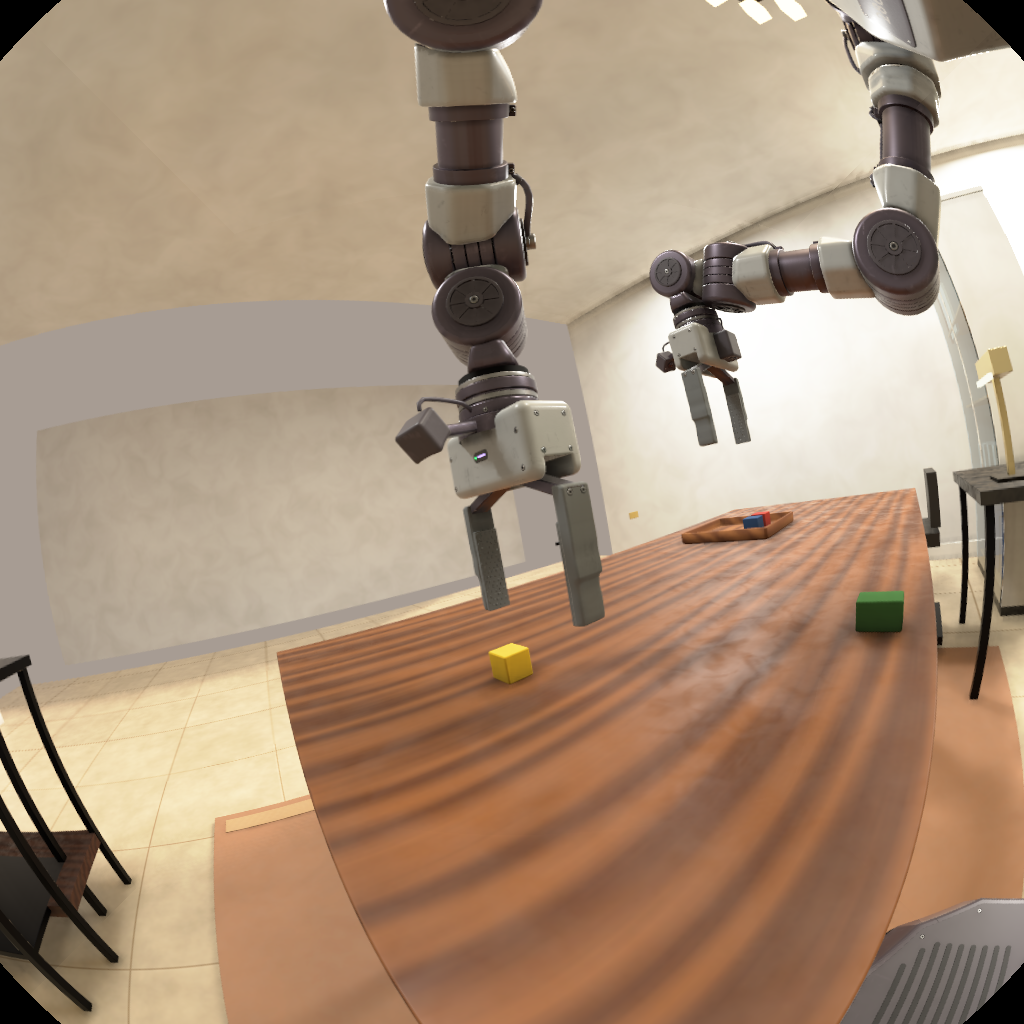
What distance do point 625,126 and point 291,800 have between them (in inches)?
145.94

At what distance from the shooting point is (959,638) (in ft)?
3.257

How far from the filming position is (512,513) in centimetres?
679.7

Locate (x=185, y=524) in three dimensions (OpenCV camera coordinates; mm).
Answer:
(-4056, 155, 3988)

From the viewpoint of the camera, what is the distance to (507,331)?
0.911 feet

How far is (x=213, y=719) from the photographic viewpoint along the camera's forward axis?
5.929 ft

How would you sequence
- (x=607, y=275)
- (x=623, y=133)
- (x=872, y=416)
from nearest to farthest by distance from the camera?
1. (x=623, y=133)
2. (x=872, y=416)
3. (x=607, y=275)

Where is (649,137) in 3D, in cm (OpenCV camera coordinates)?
(85.3, -232.2, 169.6)

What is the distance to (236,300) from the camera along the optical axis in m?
2.572

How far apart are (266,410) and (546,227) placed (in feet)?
13.674

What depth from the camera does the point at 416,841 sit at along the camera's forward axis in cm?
15.6

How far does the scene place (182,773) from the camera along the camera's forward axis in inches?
46.94

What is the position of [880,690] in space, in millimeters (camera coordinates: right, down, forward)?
(235, 114, 169)

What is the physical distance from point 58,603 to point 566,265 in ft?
23.226

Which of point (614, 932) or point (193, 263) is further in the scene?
point (193, 263)

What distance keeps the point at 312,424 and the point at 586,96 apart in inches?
194.42

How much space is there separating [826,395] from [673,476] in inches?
68.77

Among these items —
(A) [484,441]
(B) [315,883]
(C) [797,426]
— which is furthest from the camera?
(C) [797,426]

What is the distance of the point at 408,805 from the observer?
0.615 ft

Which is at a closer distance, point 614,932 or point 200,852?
point 614,932

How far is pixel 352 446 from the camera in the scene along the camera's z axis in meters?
5.374

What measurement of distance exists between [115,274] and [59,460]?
3431 millimetres

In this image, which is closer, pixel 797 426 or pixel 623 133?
pixel 623 133
